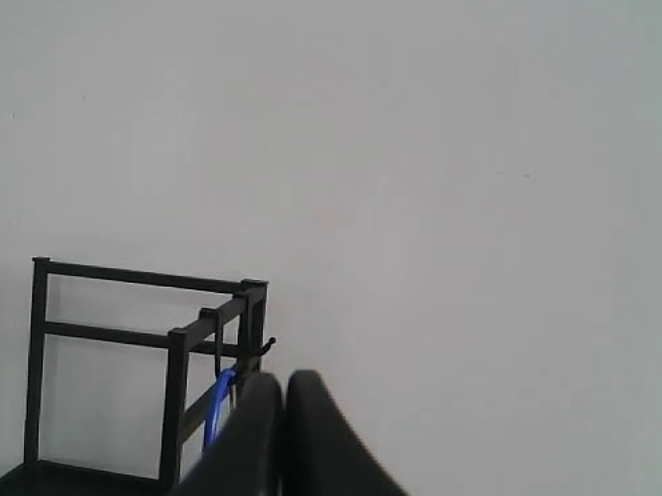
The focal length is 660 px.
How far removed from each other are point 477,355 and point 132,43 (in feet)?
1.487

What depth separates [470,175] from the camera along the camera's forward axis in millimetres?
636

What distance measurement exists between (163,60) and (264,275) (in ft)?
0.758

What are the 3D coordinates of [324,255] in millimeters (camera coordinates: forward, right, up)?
(643, -6, -7)

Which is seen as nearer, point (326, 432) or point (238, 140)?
point (326, 432)

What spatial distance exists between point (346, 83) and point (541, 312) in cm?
29.0

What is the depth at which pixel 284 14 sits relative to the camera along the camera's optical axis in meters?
0.623

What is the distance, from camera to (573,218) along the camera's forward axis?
0.641 meters

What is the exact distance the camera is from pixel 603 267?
64.6 cm

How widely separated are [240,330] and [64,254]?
23.0 cm

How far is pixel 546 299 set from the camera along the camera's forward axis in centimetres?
65.0

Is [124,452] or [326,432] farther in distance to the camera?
[124,452]

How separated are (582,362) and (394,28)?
0.367m

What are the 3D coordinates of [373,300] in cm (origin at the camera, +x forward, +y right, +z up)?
(64.9, 4.1, -5.2)

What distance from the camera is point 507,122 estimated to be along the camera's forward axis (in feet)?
2.072

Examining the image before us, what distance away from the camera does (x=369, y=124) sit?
63.1 centimetres

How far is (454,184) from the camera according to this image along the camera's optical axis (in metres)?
0.637

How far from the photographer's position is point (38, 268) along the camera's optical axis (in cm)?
62.4

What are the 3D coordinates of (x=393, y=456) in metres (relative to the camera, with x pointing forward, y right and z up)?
(0.671, 0.062, -0.210)

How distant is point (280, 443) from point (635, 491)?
0.688 m

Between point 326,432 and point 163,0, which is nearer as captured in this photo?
point 326,432
